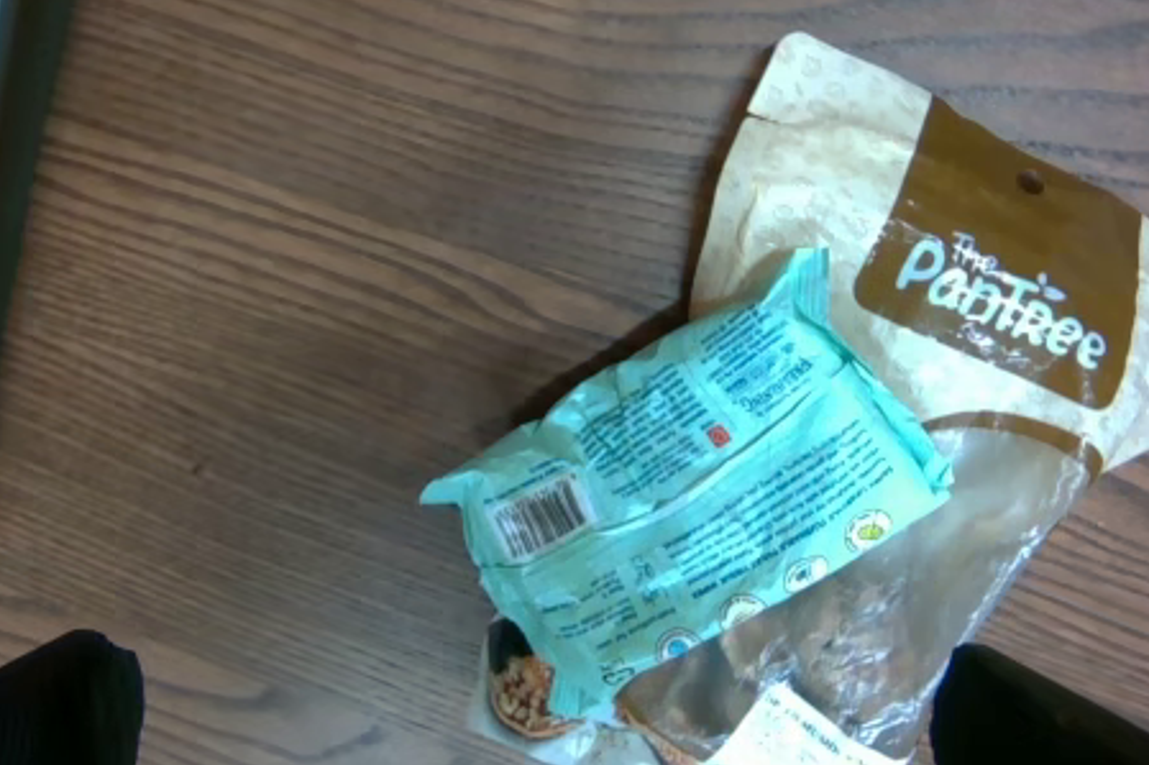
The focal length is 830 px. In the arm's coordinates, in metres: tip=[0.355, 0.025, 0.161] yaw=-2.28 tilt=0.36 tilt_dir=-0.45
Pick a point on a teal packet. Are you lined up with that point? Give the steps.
Teal packet: pixel (733, 461)
Going straight down, the gripper lands at: (570, 459)
Offset right in the image ≈ 0.042 m
Offset up in the image ≈ 0.003 m
Image right, in the arm's axes = (cos(yaw), sin(yaw)) = (cos(-2.28), sin(-2.28)) = (-0.651, -0.759)
Image up, in the arm's axes = (-sin(yaw), cos(yaw)) = (0.759, -0.651)
Move = offset right · image right + offset up · image up = 0.042 · (-0.651, -0.759) + 0.003 · (0.759, -0.651) = (-0.025, -0.034) m
Target = tip + move = (0.355, 0.025) + (-0.025, -0.034) = (0.330, -0.009) m
Distance to move = √((-0.025)² + (-0.034)²) = 0.042 m
Lined up (within 0.02 m)? 0.042 ≥ 0.02, so no
